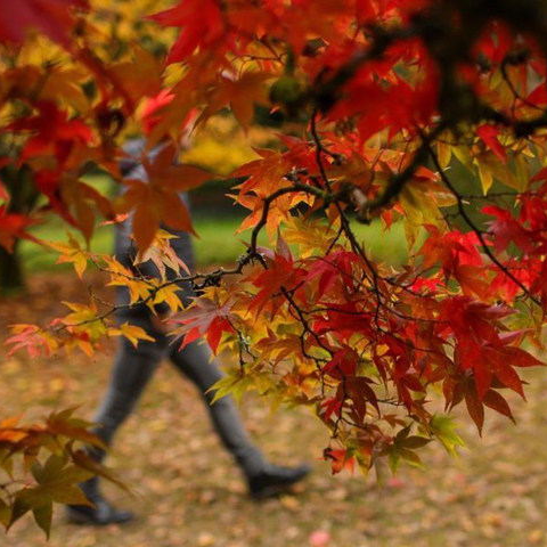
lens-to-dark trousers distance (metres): 3.2
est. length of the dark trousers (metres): 1.0
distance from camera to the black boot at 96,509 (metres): 3.3
